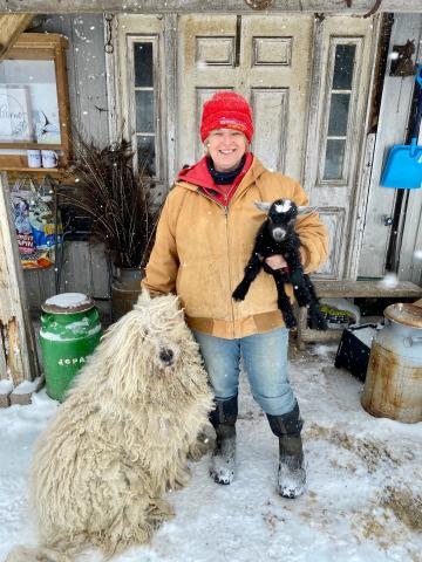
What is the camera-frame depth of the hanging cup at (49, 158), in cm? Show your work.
Opposite edges: (49, 150), (49, 168)
Physical size across the line of sight ≈ 17.2 cm
Apparent size = 168 - 150 = 18 px
Focal length ≈ 420 px
Distance from the camera = focal length * physical size / apparent size = 420 * 17.2 / 18 = 401.3 cm
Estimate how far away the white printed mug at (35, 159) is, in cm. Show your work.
Opposite edges: (34, 149), (34, 168)
Physical size across the line of sight ≈ 17.2 cm
Apparent size = 168 - 149 = 19 px
Distance from the camera = focal length * physical size / apparent size = 420 * 17.2 / 19 = 380.2 cm
